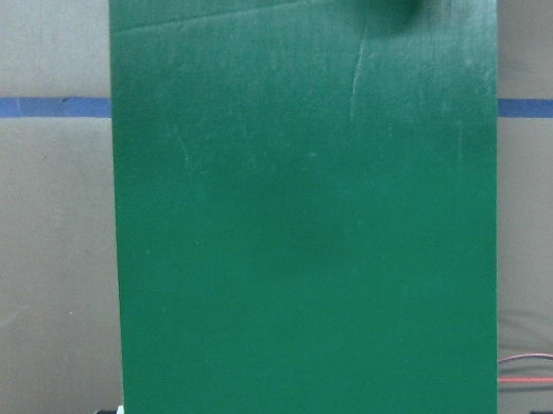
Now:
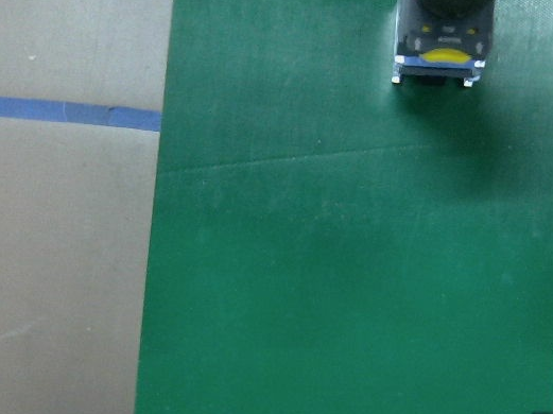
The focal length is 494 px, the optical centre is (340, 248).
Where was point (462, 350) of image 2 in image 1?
[413, 291]
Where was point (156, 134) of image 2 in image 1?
[110, 120]
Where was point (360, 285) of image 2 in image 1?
[315, 242]
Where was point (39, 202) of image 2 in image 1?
[6, 197]
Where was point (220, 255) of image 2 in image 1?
[183, 228]
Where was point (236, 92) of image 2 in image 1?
[180, 74]
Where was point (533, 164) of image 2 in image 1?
[462, 116]
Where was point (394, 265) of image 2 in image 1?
[345, 222]
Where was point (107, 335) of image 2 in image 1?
[89, 317]
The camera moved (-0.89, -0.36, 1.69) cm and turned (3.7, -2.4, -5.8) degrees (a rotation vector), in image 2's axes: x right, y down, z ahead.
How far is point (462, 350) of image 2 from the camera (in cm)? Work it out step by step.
Match in image 1: (413, 291)
Lens distortion: small
With the camera's turn undone = (413, 291) rotated by (-3.7, 2.4, 5.8) degrees = (429, 332)
Parallax in x = 429 − 462 = -33 px
Pixels from centre = 429 − 340 = 89 px
Depth = (focal length × move right − pixels from centre × move ahead) ÷ parallax = (494 × (-0.89) − 89 × 1.69) ÷ (-33) = (-439.66 − 150.41) ÷ (-33) = -590.07 ÷ (-33) = 17.9 cm
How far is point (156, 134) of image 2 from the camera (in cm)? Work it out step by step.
Match in image 1: (110, 120)
Lens distortion: small
With the camera's turn undone = (110, 120) rotated by (-3.7, 2.4, 5.8) degrees = (150, 135)
Parallax in x = 150 − 156 = -6 px, too small to triangulate
Estimated depth ≈ 24.8 cm
